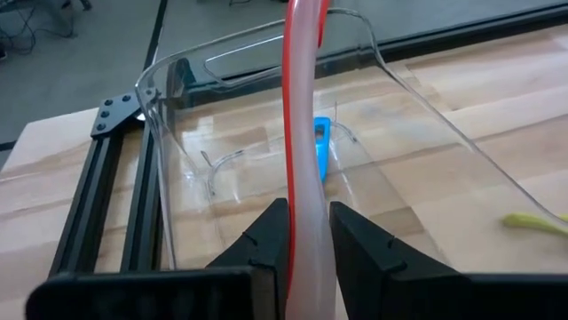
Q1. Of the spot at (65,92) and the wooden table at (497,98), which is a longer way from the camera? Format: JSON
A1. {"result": "spot at (65,92)"}

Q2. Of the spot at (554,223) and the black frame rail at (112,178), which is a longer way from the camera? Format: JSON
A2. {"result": "black frame rail at (112,178)"}

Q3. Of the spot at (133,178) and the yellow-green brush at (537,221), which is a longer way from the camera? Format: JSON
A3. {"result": "spot at (133,178)"}

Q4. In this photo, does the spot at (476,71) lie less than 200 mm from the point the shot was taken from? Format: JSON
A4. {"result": false}

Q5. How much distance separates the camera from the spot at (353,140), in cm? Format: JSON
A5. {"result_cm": 25.3}

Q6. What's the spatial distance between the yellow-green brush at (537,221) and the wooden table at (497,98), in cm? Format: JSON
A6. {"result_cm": 13.5}

